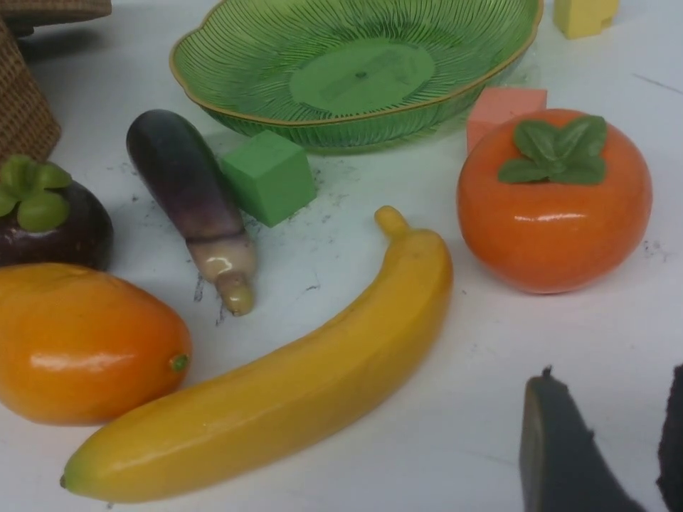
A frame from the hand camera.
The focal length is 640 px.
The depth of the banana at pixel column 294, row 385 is 0.230 metres.
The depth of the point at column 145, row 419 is 0.230 metres.
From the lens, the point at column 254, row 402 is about 0.227 metres away.
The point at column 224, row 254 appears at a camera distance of 0.316 metres.
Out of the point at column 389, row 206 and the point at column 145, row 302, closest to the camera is the point at column 145, row 302.
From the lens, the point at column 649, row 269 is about 0.292 metres away.
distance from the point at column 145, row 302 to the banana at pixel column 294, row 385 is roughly 0.075 metres
